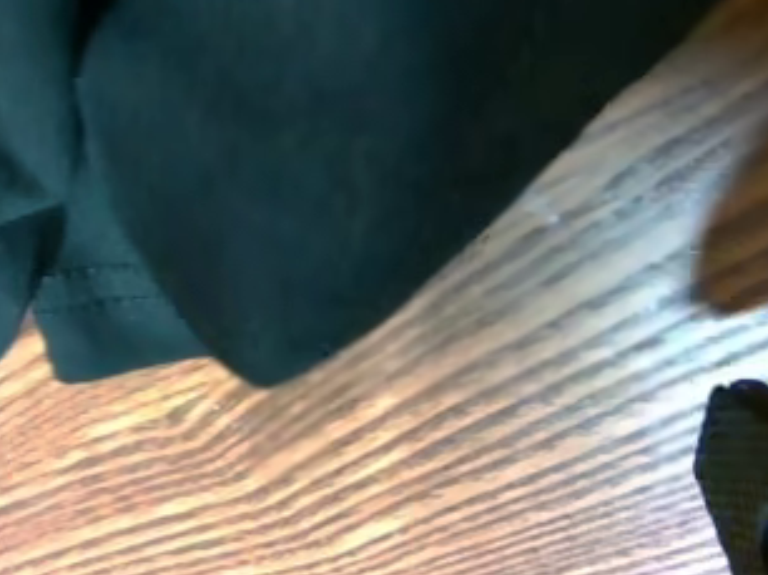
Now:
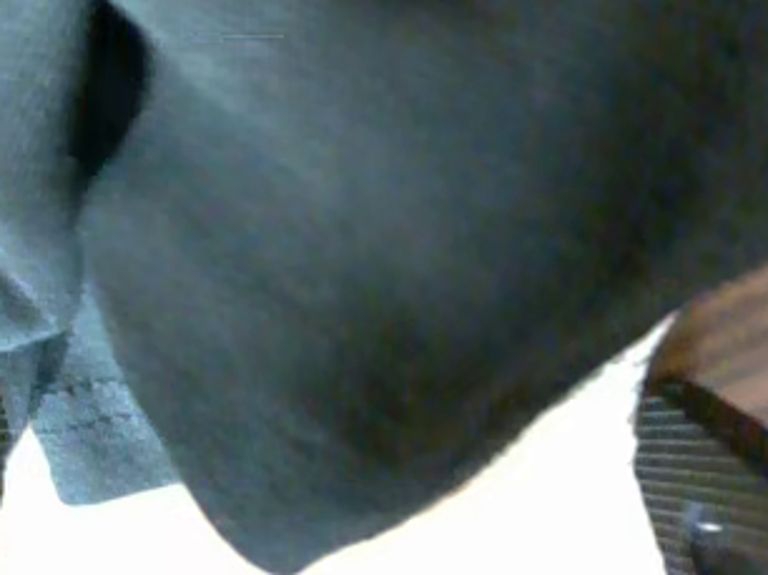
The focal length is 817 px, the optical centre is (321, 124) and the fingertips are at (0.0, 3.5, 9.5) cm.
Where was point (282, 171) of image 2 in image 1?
out of view
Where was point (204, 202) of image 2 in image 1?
[191, 36]
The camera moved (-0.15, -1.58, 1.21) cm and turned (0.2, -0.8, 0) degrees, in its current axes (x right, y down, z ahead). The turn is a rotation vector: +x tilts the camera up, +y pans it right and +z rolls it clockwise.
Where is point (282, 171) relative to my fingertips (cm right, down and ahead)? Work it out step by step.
Match in image 1: out of view, so can't triangulate
Depth ≈ 8.1 cm
Right of the camera = (x - centre x) · depth / focal length = (282 - 321) · 8.1 / 817 = -0.4 cm
Down from the camera = (y - centre y) · depth / focal length = (171 - 124) · 8.1 / 817 = 0.5 cm
Offset = (right, down, depth) - fingertips = (-0.4, 0.5, 8.1) - (0.0, 3.5, 9.5) = (-0.4, -3.0, -1.4) cm
If I closed now, would that point be between the fingertips? no
